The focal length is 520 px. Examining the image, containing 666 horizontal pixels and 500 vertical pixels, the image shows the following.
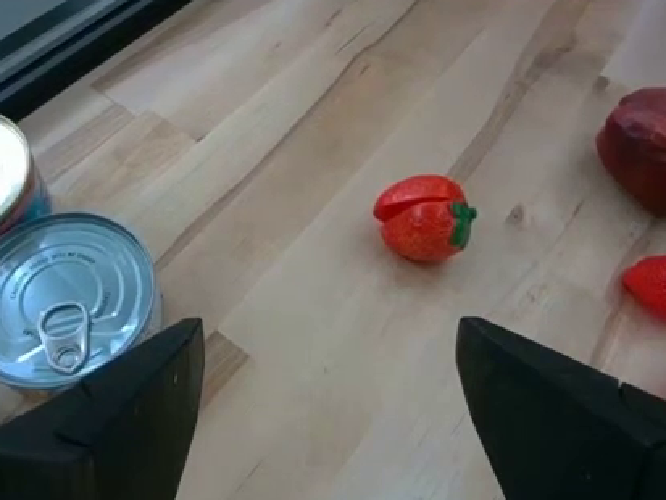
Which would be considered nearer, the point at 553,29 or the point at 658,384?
the point at 658,384

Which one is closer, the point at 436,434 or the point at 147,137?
the point at 436,434

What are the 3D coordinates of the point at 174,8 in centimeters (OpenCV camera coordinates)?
(-11.6, -17.6, 37.0)

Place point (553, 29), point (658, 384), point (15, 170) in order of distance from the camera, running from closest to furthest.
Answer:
point (15, 170) < point (658, 384) < point (553, 29)

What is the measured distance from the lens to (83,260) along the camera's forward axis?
232mm

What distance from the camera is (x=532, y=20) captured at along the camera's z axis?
0.416 meters

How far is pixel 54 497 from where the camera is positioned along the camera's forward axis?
0.160 feet

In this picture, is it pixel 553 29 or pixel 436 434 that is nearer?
pixel 436 434

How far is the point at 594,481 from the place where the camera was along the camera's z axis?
0.228 ft

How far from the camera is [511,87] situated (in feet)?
1.226

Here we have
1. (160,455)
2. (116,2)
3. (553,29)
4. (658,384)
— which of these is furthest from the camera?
(553,29)

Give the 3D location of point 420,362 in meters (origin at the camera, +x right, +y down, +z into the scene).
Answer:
(0.042, 0.056, 0.264)

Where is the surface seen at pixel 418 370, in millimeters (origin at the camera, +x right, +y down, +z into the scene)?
(41, 59, 262)

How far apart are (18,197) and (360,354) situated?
18.0 centimetres

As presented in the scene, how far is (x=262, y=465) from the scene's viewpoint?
0.754ft

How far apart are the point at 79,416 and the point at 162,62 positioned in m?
0.330

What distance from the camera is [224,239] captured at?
28.4cm

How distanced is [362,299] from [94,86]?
0.726 ft

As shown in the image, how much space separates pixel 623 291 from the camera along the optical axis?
0.302 metres

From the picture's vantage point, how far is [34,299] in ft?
0.722

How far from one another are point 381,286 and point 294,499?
0.372ft

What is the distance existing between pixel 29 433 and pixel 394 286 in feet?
0.774

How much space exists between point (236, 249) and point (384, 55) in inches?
7.42
